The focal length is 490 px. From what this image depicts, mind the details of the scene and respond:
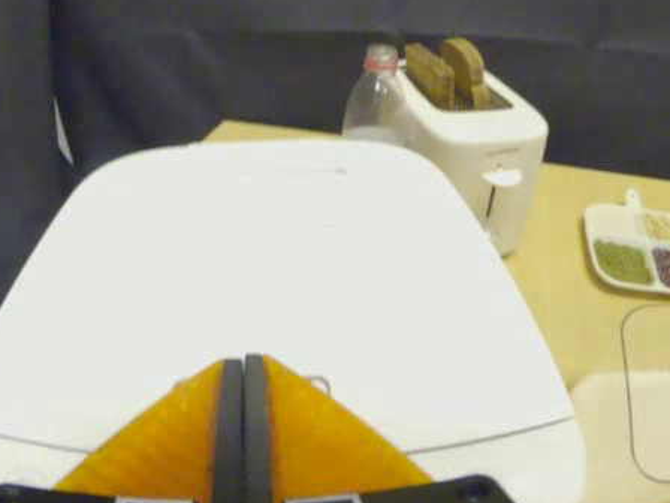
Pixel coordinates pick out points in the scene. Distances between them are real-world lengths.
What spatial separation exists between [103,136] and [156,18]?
13.08 inches

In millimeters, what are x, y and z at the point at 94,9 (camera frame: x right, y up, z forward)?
(-441, 503, 698)

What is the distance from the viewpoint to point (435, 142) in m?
0.452

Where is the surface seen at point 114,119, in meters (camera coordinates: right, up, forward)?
(-0.456, 0.302, 0.876)

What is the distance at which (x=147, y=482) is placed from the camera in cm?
9.3

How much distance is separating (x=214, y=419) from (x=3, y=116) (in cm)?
84.4

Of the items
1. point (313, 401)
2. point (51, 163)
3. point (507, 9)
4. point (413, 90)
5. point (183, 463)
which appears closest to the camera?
point (183, 463)

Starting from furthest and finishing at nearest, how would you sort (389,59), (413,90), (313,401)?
(413,90) → (389,59) → (313,401)

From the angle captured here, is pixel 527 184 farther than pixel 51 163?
No

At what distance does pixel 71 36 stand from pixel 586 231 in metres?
0.978

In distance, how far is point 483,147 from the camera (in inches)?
17.52

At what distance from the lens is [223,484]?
0.095 m

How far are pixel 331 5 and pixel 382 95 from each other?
1.034ft

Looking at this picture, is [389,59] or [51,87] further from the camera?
[51,87]

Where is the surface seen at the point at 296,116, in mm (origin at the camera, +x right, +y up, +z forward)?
(-64, 271, 811)

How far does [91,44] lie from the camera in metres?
0.751

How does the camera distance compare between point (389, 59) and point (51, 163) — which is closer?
point (389, 59)

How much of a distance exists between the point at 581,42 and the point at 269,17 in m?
0.529

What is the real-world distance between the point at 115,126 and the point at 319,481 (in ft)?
3.199

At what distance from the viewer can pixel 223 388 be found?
13.8 centimetres

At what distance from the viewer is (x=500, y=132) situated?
446 mm

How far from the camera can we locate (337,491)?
9.5cm

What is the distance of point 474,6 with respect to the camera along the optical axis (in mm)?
633
